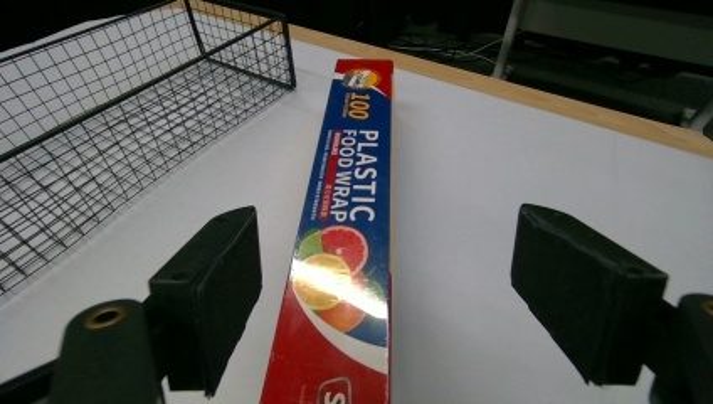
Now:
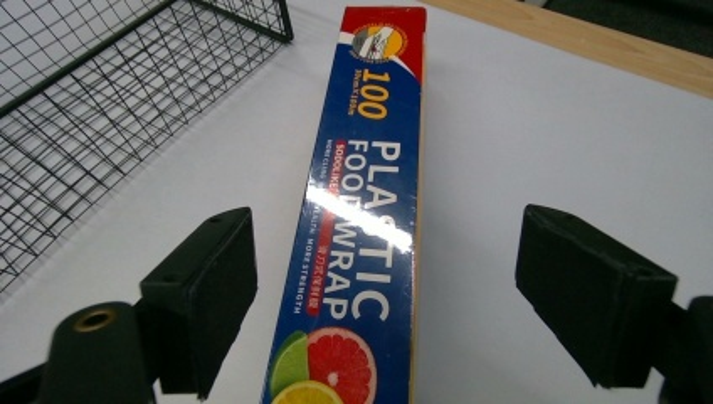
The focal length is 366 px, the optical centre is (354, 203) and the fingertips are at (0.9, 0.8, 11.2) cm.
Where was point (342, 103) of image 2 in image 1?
[337, 111]
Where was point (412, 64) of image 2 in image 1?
[385, 90]
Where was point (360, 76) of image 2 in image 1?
[349, 96]
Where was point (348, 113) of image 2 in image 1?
[342, 116]
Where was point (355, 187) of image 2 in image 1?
[349, 154]
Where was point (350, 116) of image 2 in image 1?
[344, 117]
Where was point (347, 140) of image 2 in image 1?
[342, 129]
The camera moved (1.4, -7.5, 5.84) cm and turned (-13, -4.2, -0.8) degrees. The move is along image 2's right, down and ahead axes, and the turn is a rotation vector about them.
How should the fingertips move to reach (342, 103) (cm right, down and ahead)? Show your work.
Match in image 1: (337, 111)
Lens distortion: small
Corrected for the turn = (337, 111) rotated by (13, 4.2, 0.8) degrees = (366, 16)
Parallax in y = 16 - 103 = -87 px
Pixels from centre = 16 - 203 = -187 px
Depth = (focal length · move down - pixels from centre · move ahead) / parallax = (366 · (-7.5) - (-187) · 5.84) / (-87) = (-2745 - (-1092.08)) / (-87) = -1652.92 / (-87) = 19.0 cm
Right of the camera = (x - centre x) · depth / focal length = (342 - 354) · 19.0 / 366 = -0.6 cm
Down from the camera = (y - centre y) · depth / focal length = (103 - 203) · 19.0 / 366 = -5.2 cm
From the fingertips = (right, down, depth) - fingertips = (-0.6, -5.2, 19.0) - (0.9, 0.8, 11.2) = (-1.5, -6.0, 7.8) cm
Would closing now pinch that exact spot? no
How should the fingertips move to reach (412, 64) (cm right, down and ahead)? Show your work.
Match in image 1: (385, 90)
Lens distortion: small
Corrected for the turn = (385, 90) rotated by (13, 4.2, 0.8) degrees = (419, -11)
Parallax in y = -11 - 64 = -75 px
Pixels from centre = -11 - 203 = -214 px
Depth = (focal length · move down - pixels from centre · move ahead) / parallax = (366 · (-7.5) - (-214) · 5.84) / (-75) = (-2745 - (-1249.76)) / (-75) = -1495.24 / (-75) = 19.9 cm
Right of the camera = (x - centre x) · depth / focal length = (412 - 354) · 19.9 / 366 = 3.2 cm
Down from the camera = (y - centre y) · depth / focal length = (64 - 203) · 19.9 / 366 = -7.6 cm
From the fingertips = (right, down, depth) - fingertips = (3.2, -7.6, 19.9) - (0.9, 0.8, 11.2) = (2.3, -8.4, 8.7) cm
Would closing now pinch that exact spot? no
